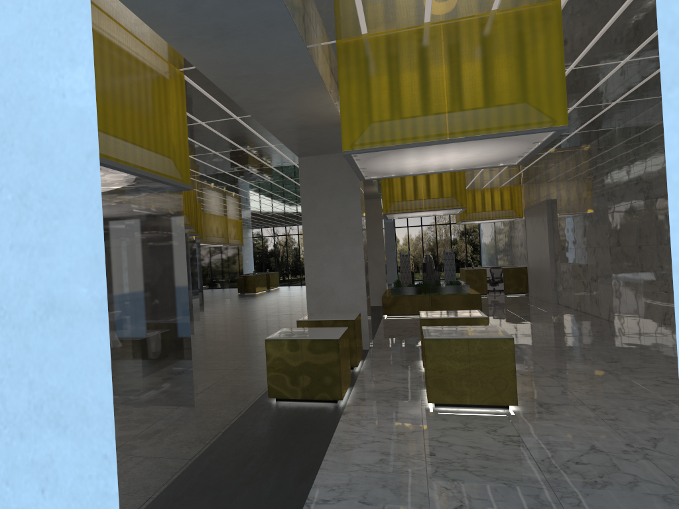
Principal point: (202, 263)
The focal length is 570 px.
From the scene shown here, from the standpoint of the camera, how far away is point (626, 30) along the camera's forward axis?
356 inches

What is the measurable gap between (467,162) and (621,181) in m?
9.57

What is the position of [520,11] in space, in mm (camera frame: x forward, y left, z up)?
(8021, -4523, 3567)

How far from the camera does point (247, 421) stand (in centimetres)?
897

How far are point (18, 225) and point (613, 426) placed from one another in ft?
30.6

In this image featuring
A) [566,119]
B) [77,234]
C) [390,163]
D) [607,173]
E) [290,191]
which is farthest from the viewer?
[290,191]

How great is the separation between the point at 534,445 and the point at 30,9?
26.8ft

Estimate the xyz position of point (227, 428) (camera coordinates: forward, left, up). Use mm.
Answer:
(8623, -383, -2521)

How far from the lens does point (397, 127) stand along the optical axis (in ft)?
28.3

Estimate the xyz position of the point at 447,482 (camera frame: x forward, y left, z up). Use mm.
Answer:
(6164, -2670, -2387)

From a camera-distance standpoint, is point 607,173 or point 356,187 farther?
point 607,173

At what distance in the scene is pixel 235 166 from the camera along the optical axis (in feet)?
65.1

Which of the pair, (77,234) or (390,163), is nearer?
(77,234)

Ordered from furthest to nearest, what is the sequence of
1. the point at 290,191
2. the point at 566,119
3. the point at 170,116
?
1. the point at 290,191
2. the point at 170,116
3. the point at 566,119

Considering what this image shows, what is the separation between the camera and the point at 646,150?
1475cm

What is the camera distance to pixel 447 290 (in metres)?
22.4

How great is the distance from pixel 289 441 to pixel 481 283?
27.1 metres

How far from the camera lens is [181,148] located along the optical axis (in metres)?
9.77

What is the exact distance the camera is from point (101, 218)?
0.87 meters

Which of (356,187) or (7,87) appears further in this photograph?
(356,187)

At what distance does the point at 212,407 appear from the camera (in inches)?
390

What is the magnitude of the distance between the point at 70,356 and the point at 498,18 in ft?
30.3

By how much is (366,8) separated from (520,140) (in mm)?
3214
